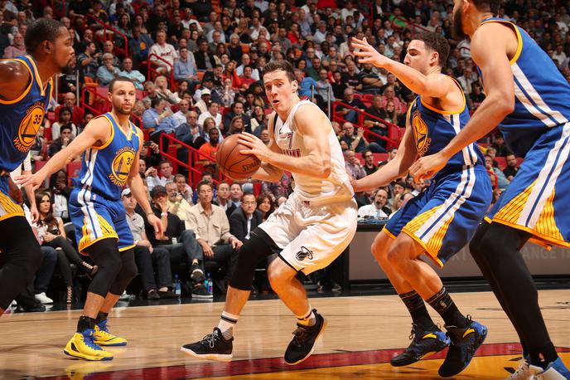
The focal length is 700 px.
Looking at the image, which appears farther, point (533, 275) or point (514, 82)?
point (533, 275)

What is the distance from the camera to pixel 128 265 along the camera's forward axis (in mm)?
5270

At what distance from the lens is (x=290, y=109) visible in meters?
4.34

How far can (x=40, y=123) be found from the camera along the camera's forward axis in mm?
4070

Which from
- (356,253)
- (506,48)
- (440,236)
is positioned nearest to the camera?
(506,48)

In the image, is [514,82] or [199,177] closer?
[514,82]

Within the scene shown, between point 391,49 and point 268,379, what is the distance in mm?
14393

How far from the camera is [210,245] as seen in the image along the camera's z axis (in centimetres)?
938

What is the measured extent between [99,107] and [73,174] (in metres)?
2.03

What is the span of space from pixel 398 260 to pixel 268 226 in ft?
2.67

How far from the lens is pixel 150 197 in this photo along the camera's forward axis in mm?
9766

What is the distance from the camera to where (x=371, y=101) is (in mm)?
15578

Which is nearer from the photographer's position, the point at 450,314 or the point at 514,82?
the point at 514,82

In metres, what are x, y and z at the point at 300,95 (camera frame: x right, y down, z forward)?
(0.31, -1.92, 14.37)

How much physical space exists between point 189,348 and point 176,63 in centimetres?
1040

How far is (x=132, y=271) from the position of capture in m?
5.31

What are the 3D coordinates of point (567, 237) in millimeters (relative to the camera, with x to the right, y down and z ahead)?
(1195, 201, 2977)

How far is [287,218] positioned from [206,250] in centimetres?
487

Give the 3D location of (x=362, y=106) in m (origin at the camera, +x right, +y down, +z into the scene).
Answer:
(1.65, -1.77, 14.96)

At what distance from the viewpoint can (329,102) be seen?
13594 mm

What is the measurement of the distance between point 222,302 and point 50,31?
16.0 feet

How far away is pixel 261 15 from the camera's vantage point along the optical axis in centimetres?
1647

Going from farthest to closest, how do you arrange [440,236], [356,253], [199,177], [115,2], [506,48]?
[115,2] > [199,177] > [356,253] > [440,236] > [506,48]
